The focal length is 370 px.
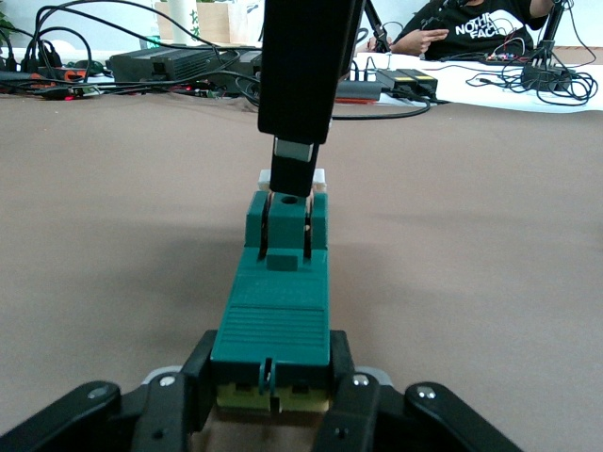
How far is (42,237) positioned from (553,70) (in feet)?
3.013

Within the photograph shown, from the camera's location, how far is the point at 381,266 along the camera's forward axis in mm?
223

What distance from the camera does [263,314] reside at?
0.146m

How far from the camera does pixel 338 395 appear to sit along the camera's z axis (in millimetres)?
110

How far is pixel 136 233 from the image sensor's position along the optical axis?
0.250 meters

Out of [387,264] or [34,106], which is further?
[34,106]

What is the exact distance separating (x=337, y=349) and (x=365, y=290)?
66 millimetres

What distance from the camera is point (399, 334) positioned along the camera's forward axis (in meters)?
0.176

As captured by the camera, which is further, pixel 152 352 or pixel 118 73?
pixel 118 73

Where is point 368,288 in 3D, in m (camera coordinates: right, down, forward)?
(0.036, 0.033, 0.205)

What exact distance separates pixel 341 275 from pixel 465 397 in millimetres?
90

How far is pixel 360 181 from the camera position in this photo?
1.079ft

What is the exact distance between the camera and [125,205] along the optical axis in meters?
0.283

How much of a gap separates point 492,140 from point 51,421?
477 mm

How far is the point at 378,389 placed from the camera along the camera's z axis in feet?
0.371

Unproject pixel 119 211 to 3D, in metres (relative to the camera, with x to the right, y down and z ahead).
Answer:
(-0.140, -0.014, 0.276)

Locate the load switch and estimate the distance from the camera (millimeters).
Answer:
(273, 320), 143 millimeters

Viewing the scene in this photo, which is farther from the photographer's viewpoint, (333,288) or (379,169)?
(379,169)
